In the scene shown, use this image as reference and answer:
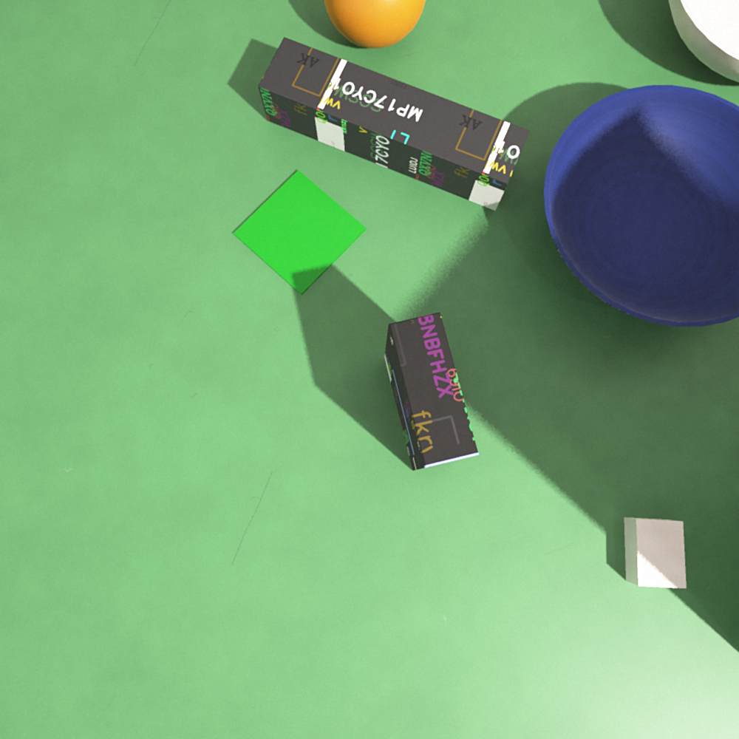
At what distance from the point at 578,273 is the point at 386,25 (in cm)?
21.5

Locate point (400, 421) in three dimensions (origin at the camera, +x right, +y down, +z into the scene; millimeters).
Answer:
(21, 34, 378)

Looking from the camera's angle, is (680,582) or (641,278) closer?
(680,582)

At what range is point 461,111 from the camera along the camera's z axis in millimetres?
383

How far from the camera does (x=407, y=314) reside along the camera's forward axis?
397 millimetres

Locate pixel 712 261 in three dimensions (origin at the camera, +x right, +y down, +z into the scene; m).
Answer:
(0.235, -0.074, 0.396)

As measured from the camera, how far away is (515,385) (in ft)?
1.270

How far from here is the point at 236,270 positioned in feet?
1.321

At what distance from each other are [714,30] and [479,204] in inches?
9.03

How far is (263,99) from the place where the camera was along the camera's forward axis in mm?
399

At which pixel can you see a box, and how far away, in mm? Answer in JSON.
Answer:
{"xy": [428, 392], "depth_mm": 300}

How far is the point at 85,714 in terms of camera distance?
1.143 ft

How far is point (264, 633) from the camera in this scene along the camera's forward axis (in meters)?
0.357

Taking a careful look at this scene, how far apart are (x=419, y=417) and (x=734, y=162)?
0.962 ft

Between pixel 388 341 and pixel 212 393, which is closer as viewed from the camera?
pixel 388 341

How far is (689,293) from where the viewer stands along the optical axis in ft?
1.271

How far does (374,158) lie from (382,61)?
0.277 ft
